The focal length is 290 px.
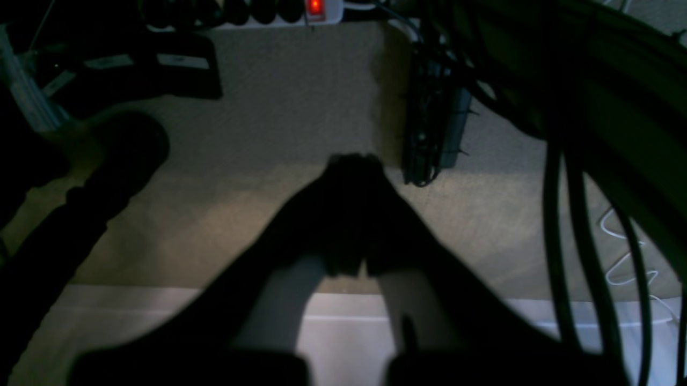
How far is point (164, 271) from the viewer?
1034mm

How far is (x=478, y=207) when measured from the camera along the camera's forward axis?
31.86 inches

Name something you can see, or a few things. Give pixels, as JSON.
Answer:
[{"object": "red switch", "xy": [316, 8]}]

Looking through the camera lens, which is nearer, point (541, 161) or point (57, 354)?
point (541, 161)

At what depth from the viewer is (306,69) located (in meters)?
0.575

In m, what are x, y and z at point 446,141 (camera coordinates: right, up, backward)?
(0.199, 0.113, -0.599)

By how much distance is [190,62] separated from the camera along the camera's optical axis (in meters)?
0.530

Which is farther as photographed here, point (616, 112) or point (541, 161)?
point (541, 161)

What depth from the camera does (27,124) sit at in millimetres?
598

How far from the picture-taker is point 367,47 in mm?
546

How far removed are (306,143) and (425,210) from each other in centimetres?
38.1

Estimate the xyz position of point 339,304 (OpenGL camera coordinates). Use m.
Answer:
(-0.034, -0.384, -1.031)

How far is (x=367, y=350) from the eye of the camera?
94.9cm

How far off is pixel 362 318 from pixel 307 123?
2.285ft

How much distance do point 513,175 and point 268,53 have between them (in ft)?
2.099

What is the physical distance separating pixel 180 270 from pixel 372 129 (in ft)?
2.800

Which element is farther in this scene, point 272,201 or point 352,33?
point 272,201

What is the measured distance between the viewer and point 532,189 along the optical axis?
0.770 metres
